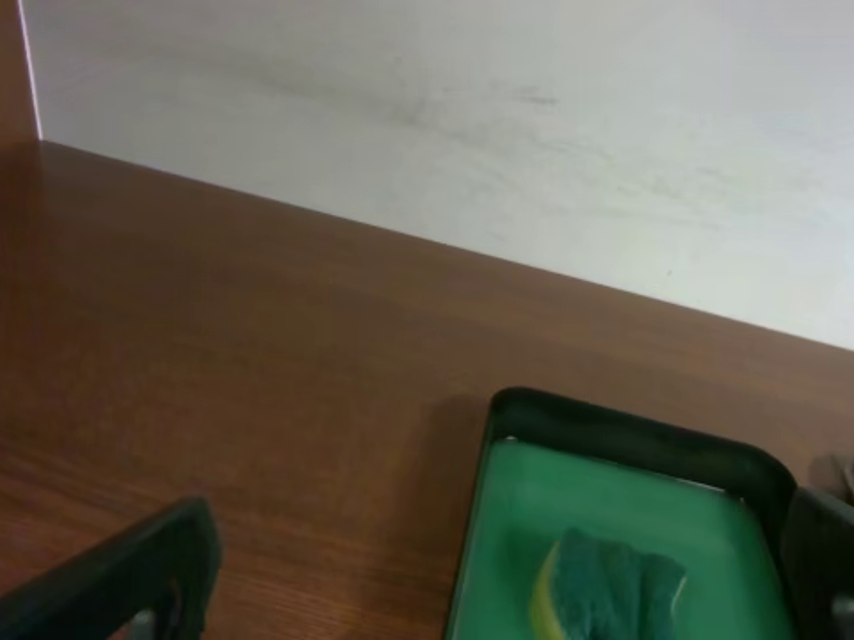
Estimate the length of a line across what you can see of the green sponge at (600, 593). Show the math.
True span ≈ 6.3 cm
Edges: (538, 580), (673, 609)
Apparent span = √((673 − 538)² + (609 − 580)²) = 138 px
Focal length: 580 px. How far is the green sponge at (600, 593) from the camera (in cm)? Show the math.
Distance from the camera = focal length × true span ÷ apparent span = 580 × 6.3 ÷ 138 = 26.5 cm
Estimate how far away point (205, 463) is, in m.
0.307
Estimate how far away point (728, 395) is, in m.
0.499
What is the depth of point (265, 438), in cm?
33.2
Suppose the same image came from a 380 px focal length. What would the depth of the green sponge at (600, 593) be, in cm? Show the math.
Distance from the camera = focal length × true span ÷ apparent span = 380 × 6.3 ÷ 138 = 17.3 cm
